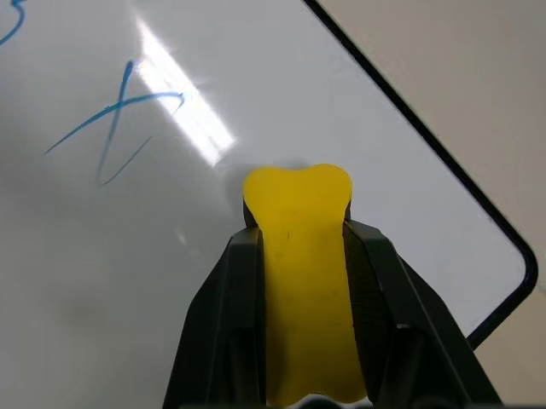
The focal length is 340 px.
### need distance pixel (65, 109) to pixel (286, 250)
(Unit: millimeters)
100 mm

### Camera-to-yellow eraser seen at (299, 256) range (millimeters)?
92 mm

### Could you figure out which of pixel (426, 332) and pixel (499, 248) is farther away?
pixel (499, 248)

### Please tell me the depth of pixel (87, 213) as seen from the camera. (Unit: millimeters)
121 mm

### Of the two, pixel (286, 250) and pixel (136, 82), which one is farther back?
pixel (136, 82)

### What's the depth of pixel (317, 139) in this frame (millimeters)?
130 mm

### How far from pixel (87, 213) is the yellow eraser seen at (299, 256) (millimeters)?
81 mm

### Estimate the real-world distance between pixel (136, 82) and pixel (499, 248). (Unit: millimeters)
152 mm

